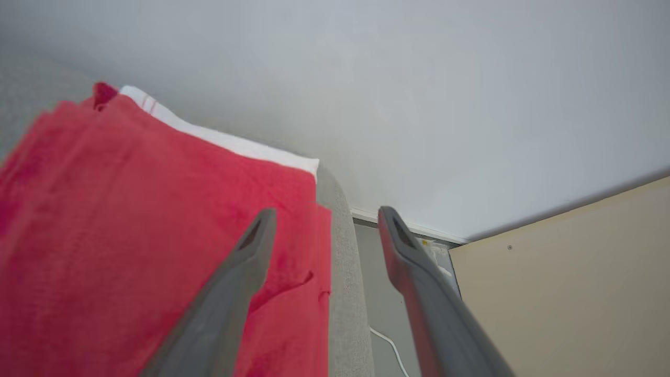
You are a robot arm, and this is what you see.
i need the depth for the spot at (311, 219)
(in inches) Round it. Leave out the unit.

9

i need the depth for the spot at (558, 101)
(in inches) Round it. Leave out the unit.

15

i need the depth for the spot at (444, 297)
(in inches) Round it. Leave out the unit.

3

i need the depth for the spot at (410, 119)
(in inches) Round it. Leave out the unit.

16

